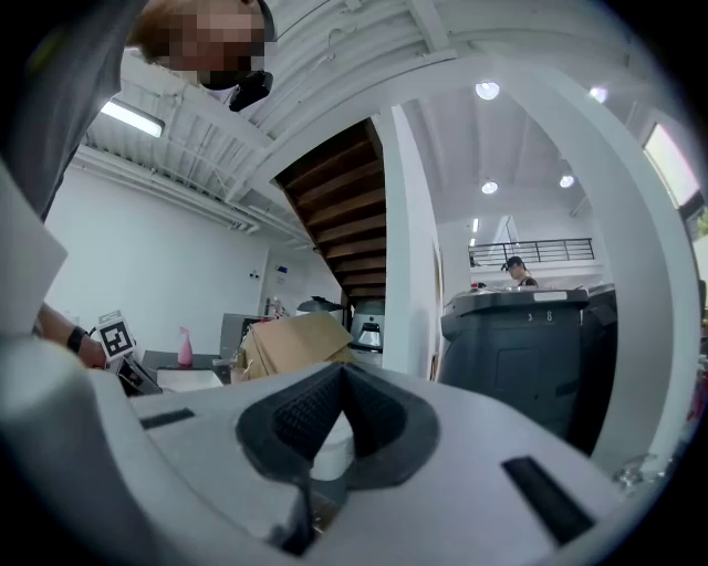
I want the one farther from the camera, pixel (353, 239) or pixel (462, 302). Pixel (353, 239)
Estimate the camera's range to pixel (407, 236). ~0.61 metres
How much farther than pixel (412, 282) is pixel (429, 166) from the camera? ~2.86 metres
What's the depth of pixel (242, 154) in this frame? ~1.48 metres
